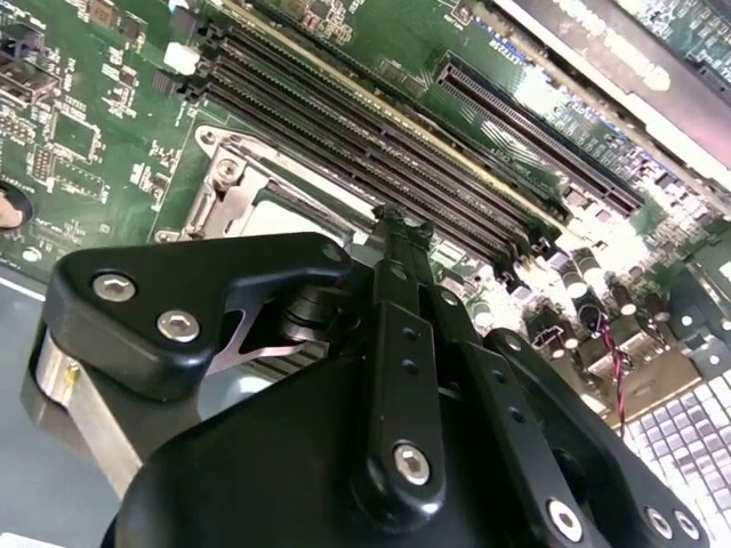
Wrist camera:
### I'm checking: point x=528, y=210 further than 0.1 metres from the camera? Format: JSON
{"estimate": true}

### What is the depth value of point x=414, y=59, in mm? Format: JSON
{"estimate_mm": 148}

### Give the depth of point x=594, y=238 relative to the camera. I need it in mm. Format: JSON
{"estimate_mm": 184}

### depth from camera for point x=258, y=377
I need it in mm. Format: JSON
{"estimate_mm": 255}

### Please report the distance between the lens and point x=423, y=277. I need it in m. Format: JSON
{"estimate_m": 0.128}

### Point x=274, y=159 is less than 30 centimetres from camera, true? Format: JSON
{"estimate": true}

